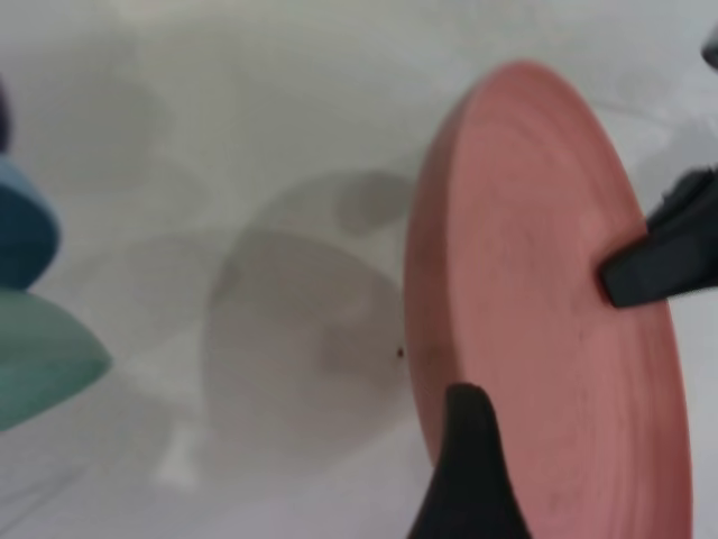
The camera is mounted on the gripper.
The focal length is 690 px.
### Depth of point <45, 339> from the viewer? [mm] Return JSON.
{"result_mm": 141}

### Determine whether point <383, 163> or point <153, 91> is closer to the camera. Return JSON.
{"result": "point <153, 91>"}

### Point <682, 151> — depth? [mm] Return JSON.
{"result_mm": 490}

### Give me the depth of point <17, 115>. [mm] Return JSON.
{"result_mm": 297}

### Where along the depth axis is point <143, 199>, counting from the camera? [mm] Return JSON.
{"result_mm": 314}

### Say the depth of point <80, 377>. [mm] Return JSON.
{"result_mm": 186}

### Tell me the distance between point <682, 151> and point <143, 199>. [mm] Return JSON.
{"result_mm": 373}

